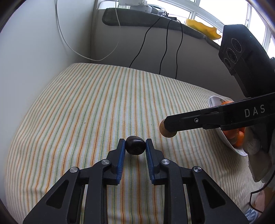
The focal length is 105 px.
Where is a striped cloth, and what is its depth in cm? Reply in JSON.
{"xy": [96, 106], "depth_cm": 17.0}
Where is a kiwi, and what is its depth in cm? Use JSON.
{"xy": [165, 131], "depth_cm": 12.6}
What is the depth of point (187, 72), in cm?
43.5
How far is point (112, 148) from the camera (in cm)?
13.0
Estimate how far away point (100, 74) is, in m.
0.236
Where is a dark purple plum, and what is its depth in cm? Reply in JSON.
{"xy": [134, 145], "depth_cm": 11.9}
